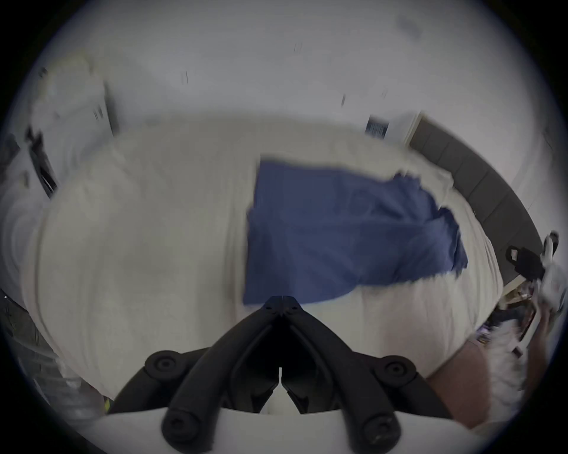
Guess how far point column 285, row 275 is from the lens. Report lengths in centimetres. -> That's 22.0 cm.
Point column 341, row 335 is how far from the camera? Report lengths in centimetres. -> Depth: 18.0 cm.
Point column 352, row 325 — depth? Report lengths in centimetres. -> 19.0 cm from the camera.
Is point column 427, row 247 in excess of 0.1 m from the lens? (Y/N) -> Y
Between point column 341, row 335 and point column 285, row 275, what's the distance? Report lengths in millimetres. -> I get 112 mm.
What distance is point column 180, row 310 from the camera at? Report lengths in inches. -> The camera is 6.6 in from point column 180, row 310.
